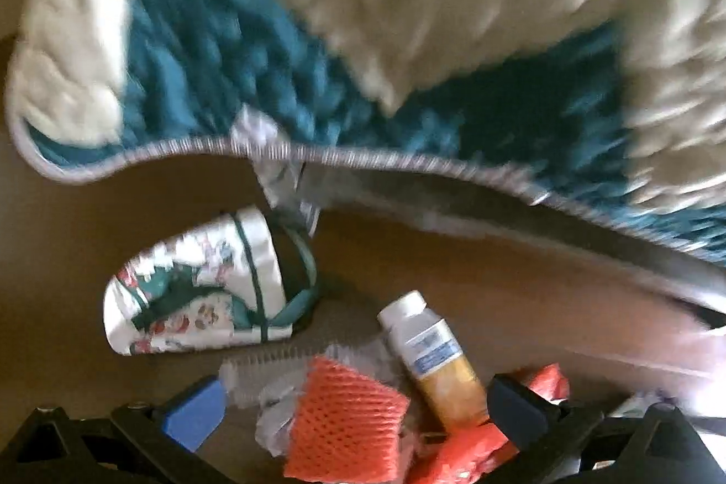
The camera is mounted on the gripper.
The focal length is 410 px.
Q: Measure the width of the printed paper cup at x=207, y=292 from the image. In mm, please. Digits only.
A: 118
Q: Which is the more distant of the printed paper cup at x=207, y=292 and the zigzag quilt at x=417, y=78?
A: printed paper cup
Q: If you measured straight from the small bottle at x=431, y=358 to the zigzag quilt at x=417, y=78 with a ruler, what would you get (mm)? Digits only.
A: 245
